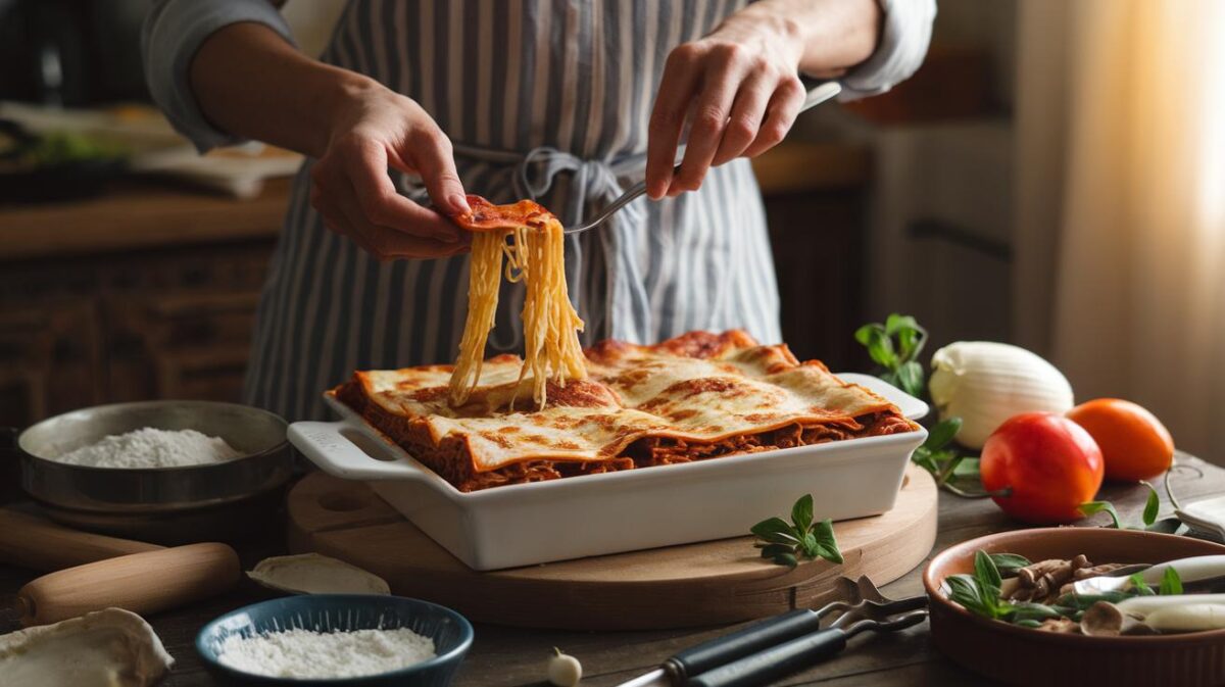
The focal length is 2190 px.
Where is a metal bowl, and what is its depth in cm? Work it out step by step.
Location: (153, 482)
Edges: (20, 467), (290, 452)
Size in the image = sqrt((290 - 20)^2 + (467 - 452)^2) = 270 px
Actual size ≈ 16.2 cm
Distance = focal length * actual size / size in the image = 2190 * 16.2 / 270 = 131.4 cm
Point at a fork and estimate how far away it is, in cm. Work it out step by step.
Location: (641, 186)
Edges: (568, 233), (837, 84)
Size in the image = sqrt((837 - 568)^2 + (233 - 84)^2) = 308 px
Actual size ≈ 20.7 cm
Distance = focal length * actual size / size in the image = 2190 * 20.7 / 308 = 147.2 cm
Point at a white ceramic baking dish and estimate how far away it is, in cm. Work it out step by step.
Location: (618, 496)
Edges: (313, 461), (896, 482)
Size in the image = sqrt((896 - 313)^2 + (482 - 461)^2) = 583 px
Actual size ≈ 33.4 cm
Distance = focal length * actual size / size in the image = 2190 * 33.4 / 583 = 125.5 cm
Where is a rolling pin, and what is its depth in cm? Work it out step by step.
Location: (130, 584)
Edges: (17, 604), (238, 565)
Size in the image = sqrt((238 - 17)^2 + (604 - 565)^2) = 224 px
Actual size ≈ 12.5 cm
Distance = focal length * actual size / size in the image = 2190 * 12.5 / 224 = 122.2 cm
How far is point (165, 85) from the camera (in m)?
1.59
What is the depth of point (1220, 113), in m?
1.94
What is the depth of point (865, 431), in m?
1.29
